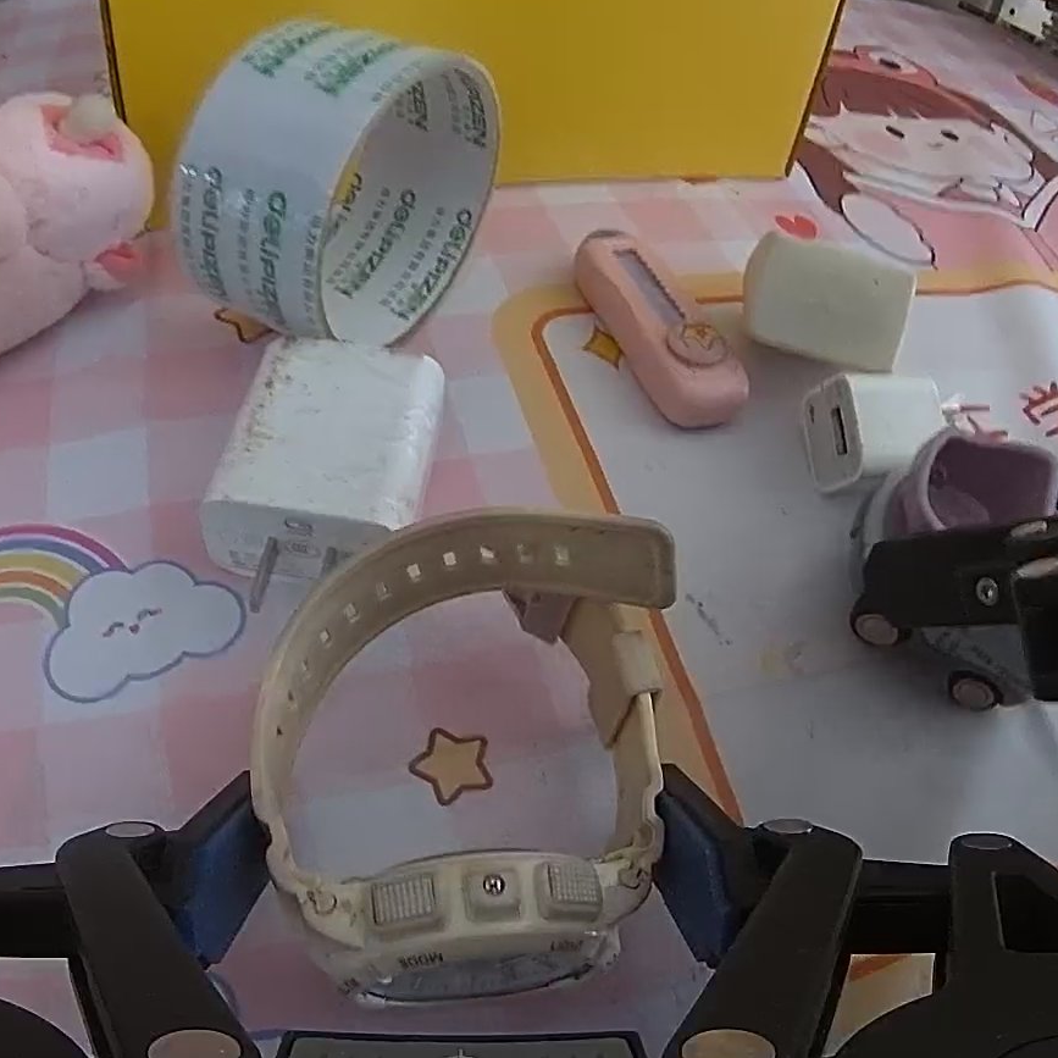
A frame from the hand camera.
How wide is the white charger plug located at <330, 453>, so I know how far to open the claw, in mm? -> 43 mm
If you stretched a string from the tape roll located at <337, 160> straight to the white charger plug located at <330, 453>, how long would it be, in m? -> 0.062 m
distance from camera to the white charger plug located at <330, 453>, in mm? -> 185 mm
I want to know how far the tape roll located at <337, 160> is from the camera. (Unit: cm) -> 17.5 cm
